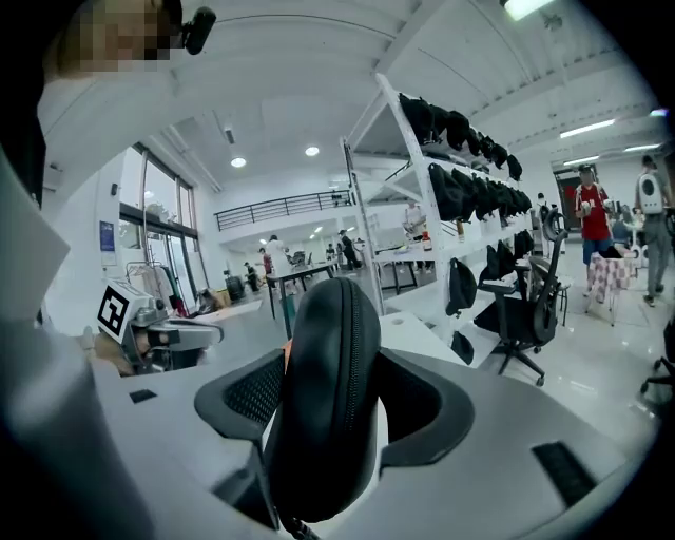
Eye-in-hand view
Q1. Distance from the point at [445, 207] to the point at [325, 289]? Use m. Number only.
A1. 0.72

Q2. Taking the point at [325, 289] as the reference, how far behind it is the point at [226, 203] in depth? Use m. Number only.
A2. 5.25

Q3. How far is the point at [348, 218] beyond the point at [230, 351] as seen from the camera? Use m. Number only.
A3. 4.90

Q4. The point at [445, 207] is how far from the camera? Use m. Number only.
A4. 0.57

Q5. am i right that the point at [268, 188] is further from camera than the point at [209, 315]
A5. Yes

